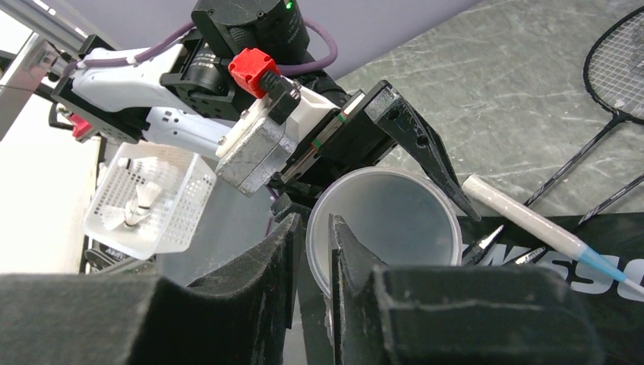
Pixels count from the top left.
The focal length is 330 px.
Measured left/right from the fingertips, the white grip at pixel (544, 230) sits 275 millimetres to the right.
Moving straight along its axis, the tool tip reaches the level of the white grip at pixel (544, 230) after 135 millimetres.
